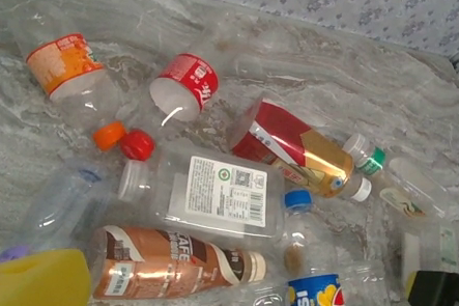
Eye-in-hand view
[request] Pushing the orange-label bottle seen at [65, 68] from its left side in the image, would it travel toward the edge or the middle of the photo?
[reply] the middle
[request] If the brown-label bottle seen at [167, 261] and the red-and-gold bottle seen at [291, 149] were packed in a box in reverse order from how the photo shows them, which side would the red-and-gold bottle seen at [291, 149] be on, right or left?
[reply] left
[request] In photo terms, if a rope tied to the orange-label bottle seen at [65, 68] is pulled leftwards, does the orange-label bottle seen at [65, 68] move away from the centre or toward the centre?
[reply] away from the centre
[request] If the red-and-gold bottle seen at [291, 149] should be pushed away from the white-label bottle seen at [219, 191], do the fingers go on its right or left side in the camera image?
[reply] left
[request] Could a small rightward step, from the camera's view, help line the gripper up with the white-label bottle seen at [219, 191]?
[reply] no
